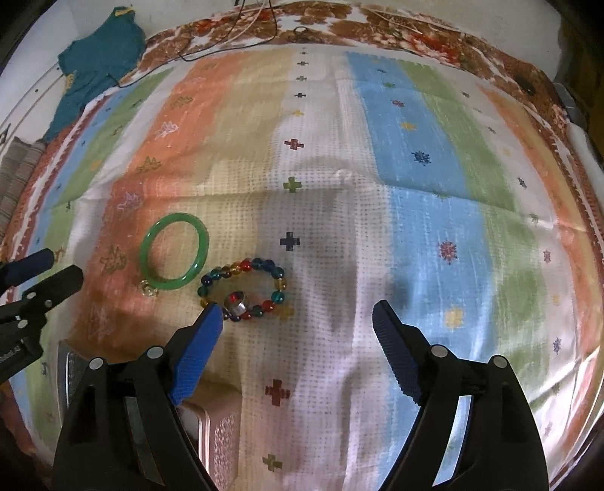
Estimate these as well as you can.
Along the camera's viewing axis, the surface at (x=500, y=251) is 0.18m out.
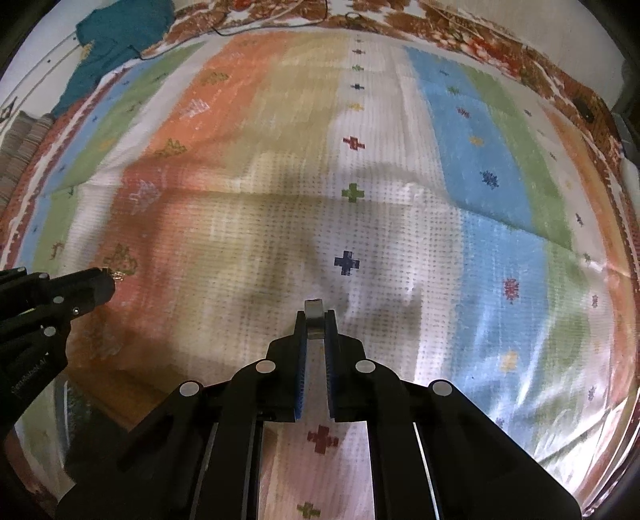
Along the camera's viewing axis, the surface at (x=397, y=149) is 0.20m out.
